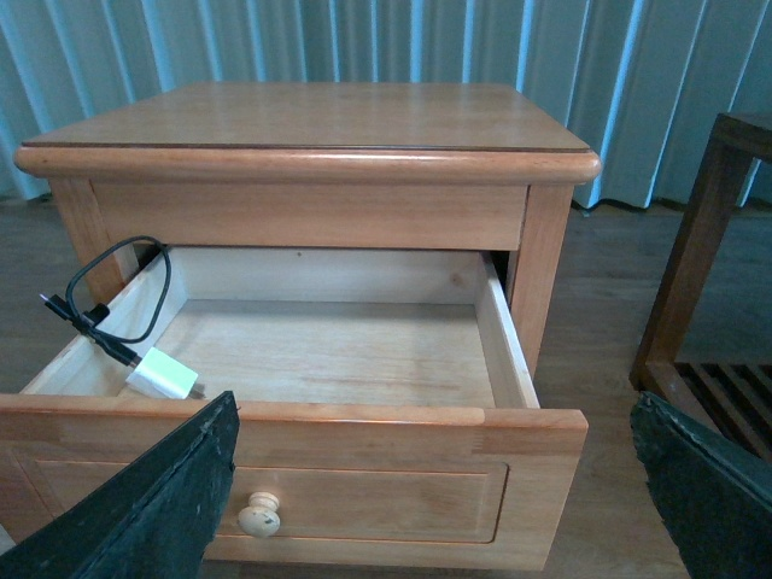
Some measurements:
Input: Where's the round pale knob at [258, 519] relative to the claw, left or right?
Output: Looks like left.
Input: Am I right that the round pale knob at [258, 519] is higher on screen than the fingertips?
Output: No.
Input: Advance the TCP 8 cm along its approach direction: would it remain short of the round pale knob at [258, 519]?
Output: Yes.
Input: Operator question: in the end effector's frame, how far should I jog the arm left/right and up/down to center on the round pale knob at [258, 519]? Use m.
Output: It's 0.083 m to the left and 0.182 m down.
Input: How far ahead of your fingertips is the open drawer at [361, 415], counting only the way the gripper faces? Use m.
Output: I'd say 0.118 m.
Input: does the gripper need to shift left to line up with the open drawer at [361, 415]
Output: Yes.
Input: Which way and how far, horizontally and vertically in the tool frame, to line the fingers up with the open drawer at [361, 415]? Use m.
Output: To line the gripper up with the open drawer at [361, 415] in its own frame, it should move 0.022 m to the left and 0.118 m down.
